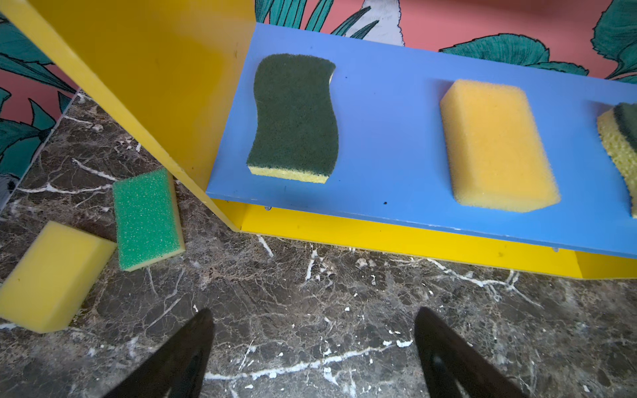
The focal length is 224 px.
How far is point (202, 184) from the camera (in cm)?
17.8
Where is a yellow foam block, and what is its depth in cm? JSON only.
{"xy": [52, 275], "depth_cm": 25.3}
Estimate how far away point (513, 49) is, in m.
0.443
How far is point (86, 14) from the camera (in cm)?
7.5
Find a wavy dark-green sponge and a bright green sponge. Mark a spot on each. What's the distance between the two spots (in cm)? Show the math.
Wavy dark-green sponge: at (294, 113), depth ~ 18.9 cm
Bright green sponge: at (148, 221), depth ~ 29.2 cm
Offset in the image plane ~ 22.2 cm
Depth offset = 29.2 - 18.9 = 10.3 cm
Distance = sqrt(offset in the image plane**2 + depth offset**2) = sqrt(22.2**2 + 10.3**2) = 24.5 cm
